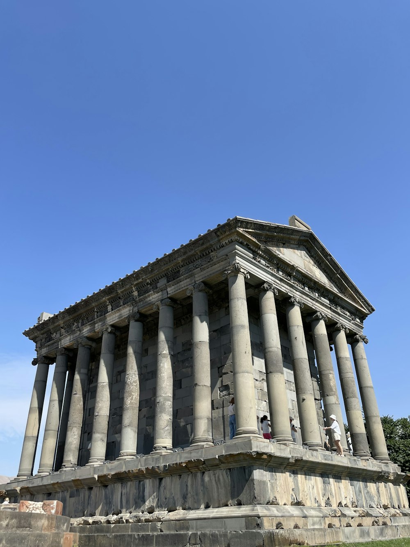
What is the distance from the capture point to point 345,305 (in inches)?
928

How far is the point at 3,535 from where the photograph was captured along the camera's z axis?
1120cm

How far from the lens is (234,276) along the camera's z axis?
17.4 m

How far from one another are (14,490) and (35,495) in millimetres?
1617

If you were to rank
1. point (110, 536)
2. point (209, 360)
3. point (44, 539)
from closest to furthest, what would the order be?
point (44, 539)
point (110, 536)
point (209, 360)

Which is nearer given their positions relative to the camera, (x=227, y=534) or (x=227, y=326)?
(x=227, y=534)

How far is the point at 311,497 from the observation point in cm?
1487

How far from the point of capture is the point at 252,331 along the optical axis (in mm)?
20219

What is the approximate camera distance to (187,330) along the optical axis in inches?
856

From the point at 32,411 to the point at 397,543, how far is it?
18.7m

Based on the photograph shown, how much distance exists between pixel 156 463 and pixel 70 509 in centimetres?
534

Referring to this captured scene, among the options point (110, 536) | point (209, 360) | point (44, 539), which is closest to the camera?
point (44, 539)

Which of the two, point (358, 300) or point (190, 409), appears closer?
point (190, 409)

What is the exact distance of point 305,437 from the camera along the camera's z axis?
55.3 ft

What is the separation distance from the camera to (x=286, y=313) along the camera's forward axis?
19.7 m

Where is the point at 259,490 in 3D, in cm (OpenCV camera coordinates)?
(158, 631, 1296)

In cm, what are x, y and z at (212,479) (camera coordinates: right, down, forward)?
(24, 647, 1399)

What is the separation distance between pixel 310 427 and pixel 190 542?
6.28m

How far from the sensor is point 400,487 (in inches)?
809

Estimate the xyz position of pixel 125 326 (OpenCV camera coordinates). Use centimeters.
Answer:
(-416, 279, 2339)

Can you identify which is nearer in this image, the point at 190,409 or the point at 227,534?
the point at 227,534

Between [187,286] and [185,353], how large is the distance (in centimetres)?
386

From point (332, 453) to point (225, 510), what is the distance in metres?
6.22
